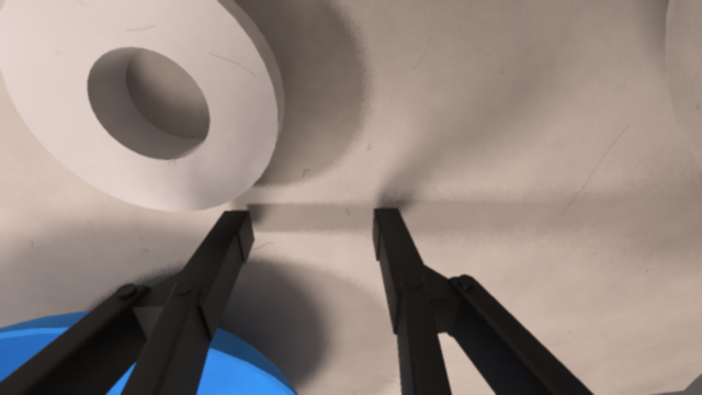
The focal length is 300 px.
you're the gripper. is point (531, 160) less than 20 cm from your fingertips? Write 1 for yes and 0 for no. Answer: 1
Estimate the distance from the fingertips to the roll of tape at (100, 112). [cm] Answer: 7.8
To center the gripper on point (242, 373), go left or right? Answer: left
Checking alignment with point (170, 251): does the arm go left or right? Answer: left
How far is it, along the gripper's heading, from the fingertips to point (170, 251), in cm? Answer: 0.5
